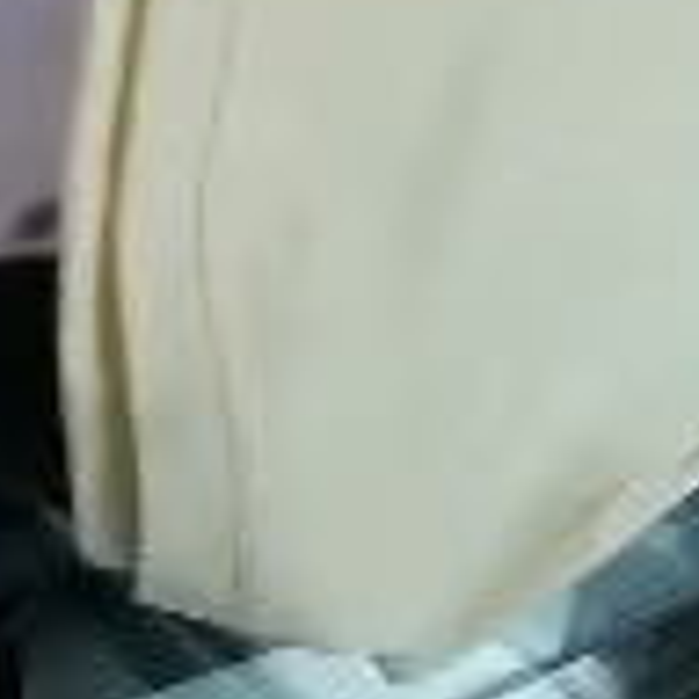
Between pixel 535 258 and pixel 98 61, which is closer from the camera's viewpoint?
pixel 98 61

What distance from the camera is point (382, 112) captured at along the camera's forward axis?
0.25 meters

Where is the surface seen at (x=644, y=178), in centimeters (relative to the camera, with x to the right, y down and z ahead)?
(5.2, -3.0, 30.8)

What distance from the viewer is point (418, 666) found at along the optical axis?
1.060 feet

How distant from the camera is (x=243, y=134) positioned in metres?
0.23

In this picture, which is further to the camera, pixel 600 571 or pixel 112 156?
pixel 600 571

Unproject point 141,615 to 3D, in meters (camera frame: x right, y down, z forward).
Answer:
(-0.032, 0.041, 0.268)

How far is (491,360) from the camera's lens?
11.85 inches

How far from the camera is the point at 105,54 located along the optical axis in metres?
0.20

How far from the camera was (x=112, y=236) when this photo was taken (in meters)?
0.22

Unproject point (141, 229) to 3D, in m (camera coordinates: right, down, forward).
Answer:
(-0.026, -0.015, 0.218)

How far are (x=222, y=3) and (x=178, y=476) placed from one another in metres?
0.07

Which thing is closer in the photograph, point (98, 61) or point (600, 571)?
point (98, 61)

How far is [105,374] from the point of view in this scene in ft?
0.75

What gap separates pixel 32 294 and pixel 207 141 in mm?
29

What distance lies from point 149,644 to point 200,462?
3.9 centimetres

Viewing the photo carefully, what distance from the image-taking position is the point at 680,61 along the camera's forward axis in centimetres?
29.8

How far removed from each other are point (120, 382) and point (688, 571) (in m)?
0.22

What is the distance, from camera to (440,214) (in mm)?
271

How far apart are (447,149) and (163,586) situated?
78mm

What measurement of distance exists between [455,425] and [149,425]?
0.08 m
